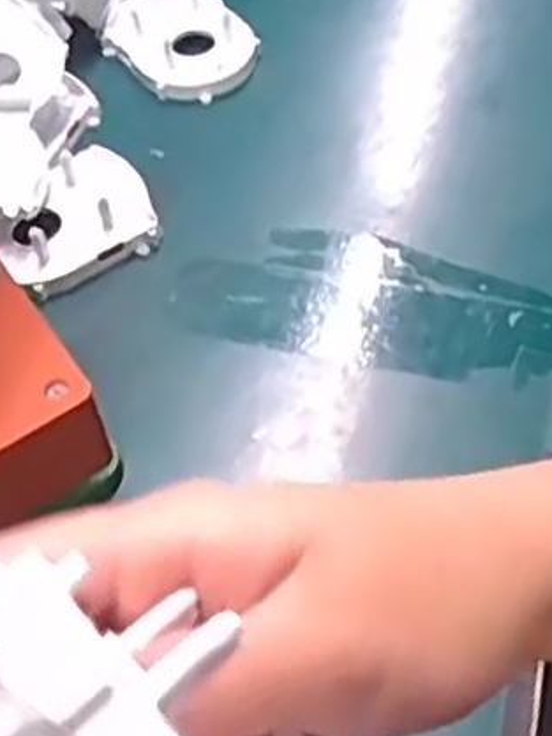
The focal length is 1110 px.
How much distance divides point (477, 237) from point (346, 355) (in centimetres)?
8.9

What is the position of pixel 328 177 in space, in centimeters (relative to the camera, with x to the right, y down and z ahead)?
(2.5, -9.1, 52.3)

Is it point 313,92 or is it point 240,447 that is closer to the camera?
point 240,447

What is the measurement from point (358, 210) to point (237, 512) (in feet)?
1.024

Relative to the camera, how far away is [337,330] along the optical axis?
46.2 cm

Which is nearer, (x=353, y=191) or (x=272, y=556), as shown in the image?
(x=272, y=556)

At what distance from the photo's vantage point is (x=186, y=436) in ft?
1.449

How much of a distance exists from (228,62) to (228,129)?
0.038m

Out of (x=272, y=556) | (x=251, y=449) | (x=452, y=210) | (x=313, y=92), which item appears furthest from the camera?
(x=313, y=92)

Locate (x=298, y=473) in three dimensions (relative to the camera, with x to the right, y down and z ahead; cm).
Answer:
(0.9, 4.0, 42.8)

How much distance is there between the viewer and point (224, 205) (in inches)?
20.14

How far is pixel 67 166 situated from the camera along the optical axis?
1.670 ft

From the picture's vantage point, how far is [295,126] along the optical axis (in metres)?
0.546

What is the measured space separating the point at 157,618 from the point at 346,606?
3.5 cm

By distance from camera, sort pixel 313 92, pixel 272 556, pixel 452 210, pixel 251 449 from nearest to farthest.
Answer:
pixel 272 556 → pixel 251 449 → pixel 452 210 → pixel 313 92

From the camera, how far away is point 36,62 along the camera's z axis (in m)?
0.525

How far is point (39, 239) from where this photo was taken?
1.580ft

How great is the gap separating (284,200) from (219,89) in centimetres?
8.6

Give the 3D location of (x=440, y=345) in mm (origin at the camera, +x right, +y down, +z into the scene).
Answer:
(68, -10, 458)

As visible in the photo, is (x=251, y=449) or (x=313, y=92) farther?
(x=313, y=92)

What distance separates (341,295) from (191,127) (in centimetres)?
13.4

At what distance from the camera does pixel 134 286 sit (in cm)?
48.5

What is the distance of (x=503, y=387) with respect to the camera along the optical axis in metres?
0.447
